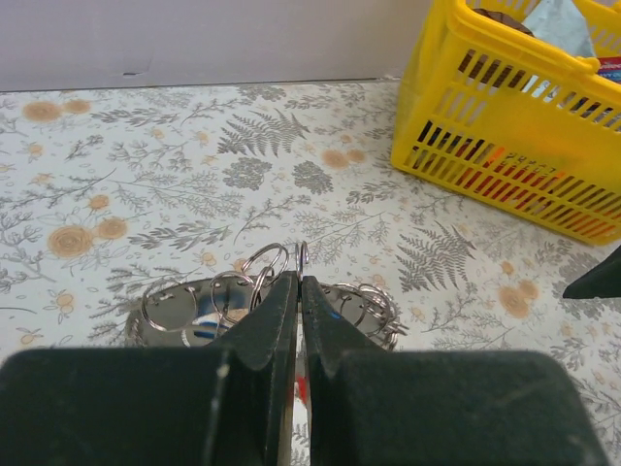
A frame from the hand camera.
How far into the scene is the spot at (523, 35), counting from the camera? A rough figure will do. About 38 cm.
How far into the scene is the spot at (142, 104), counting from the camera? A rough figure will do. About 52 cm.
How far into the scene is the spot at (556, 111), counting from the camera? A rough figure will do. About 44 cm.
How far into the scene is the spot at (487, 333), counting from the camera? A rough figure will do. About 46 cm.
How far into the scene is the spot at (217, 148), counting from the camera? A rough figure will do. About 51 cm.
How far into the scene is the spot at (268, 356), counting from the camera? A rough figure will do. About 7 cm.
